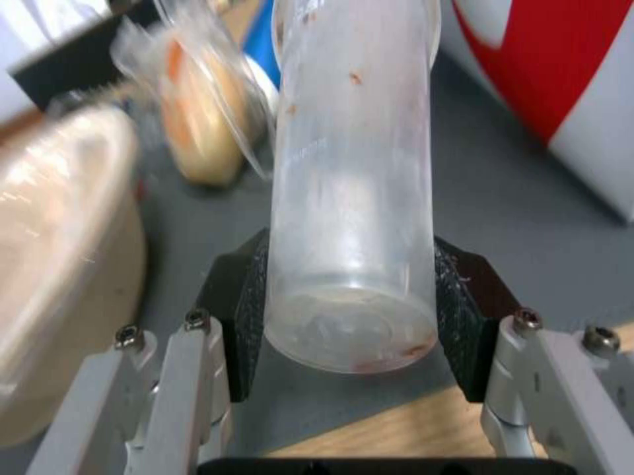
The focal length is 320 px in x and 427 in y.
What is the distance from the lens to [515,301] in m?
0.087

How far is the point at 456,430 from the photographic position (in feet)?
0.363

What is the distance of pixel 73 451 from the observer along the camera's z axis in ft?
0.186

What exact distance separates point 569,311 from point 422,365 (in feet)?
0.183

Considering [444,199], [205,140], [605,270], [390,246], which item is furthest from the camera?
[205,140]

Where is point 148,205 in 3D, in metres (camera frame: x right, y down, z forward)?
(-0.152, -0.022, 0.288)

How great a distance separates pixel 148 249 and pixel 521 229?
247 mm

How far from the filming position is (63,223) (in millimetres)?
226

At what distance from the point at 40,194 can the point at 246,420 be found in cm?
22.2

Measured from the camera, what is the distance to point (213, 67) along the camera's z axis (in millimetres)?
222

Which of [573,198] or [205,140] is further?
[205,140]

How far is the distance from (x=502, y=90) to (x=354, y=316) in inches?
5.51

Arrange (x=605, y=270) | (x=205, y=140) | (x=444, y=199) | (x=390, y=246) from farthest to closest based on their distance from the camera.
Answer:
(x=205, y=140), (x=444, y=199), (x=605, y=270), (x=390, y=246)

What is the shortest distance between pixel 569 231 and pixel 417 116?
8.2 cm

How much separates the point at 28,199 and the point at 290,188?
24.7cm

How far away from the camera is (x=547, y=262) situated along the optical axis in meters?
0.130

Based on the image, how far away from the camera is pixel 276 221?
0.356ft

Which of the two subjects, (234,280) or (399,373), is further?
(399,373)

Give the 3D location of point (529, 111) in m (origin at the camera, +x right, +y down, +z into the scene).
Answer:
(0.104, -0.046, 0.155)

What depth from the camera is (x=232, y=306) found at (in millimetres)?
89

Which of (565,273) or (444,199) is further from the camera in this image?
(444,199)

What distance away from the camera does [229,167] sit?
0.800 feet

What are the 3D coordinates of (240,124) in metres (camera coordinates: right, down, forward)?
(-0.057, -0.063, 0.236)
